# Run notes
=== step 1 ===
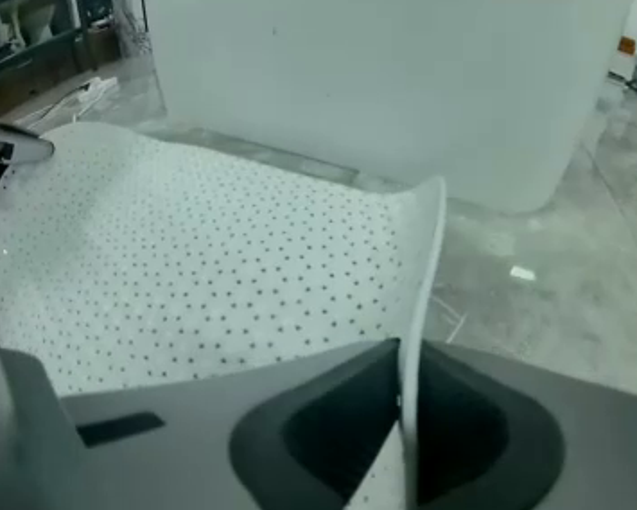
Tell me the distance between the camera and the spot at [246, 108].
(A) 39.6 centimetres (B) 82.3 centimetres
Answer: (A)
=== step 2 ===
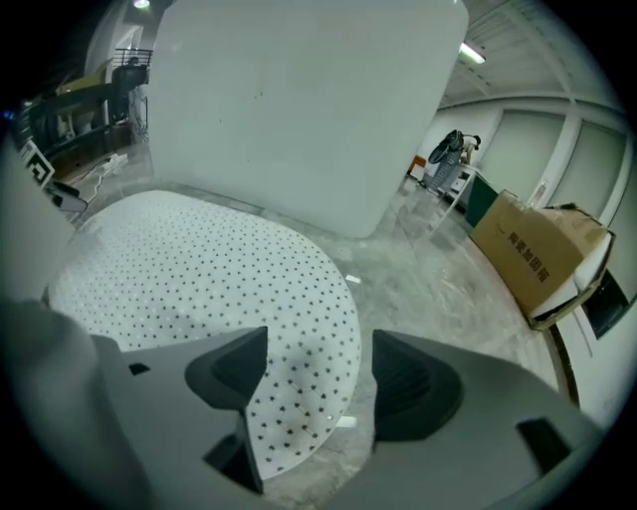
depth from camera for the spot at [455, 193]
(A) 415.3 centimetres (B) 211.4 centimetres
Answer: (B)
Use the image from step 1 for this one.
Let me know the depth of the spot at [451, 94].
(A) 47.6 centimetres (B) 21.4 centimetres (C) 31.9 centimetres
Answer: (B)
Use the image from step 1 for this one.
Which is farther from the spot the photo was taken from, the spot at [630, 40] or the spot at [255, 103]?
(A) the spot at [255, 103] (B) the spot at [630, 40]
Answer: (B)
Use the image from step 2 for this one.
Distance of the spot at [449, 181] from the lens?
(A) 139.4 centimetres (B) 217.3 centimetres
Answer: (B)
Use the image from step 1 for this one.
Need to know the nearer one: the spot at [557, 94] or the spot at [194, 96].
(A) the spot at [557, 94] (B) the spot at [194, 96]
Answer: (A)
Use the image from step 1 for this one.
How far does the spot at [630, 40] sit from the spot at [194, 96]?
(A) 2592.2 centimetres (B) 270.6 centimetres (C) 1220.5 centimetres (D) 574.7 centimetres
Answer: (D)
